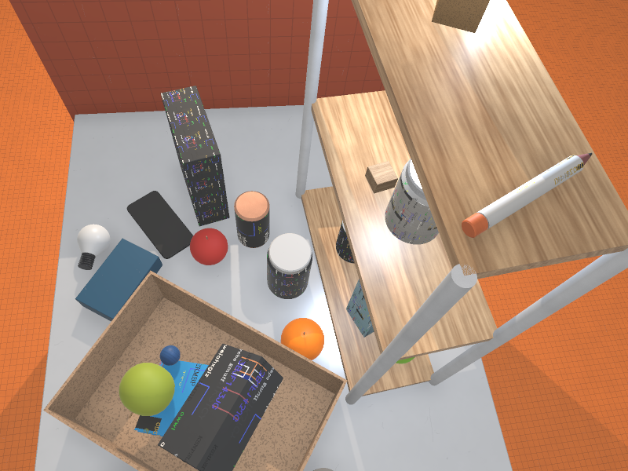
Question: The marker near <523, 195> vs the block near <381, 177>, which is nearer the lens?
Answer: The marker.

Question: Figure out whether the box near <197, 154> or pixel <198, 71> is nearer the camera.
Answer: The box near <197, 154>.

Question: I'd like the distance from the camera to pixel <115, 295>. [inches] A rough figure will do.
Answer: Around 35 in.

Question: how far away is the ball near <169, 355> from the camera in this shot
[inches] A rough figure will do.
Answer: Around 32 in.

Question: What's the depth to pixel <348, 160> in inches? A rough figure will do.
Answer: Around 30 in.

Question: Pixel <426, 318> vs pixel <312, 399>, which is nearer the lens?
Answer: Pixel <426, 318>.

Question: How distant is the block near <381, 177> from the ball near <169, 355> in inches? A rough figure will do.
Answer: Around 18 in.

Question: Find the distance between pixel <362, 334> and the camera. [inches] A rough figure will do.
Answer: Around 37 in.

